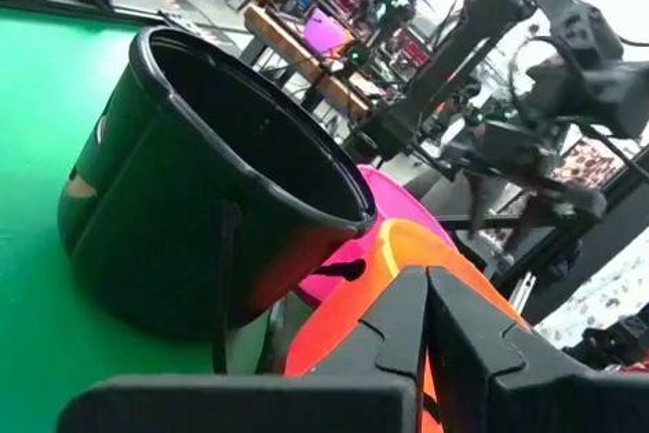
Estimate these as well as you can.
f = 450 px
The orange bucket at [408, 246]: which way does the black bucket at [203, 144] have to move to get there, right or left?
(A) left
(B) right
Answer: (B)
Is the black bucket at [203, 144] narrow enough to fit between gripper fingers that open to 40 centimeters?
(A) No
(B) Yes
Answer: (B)
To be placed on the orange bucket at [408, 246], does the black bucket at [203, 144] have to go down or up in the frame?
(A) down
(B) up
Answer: (A)
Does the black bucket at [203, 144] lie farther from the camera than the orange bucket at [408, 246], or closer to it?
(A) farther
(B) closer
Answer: (B)
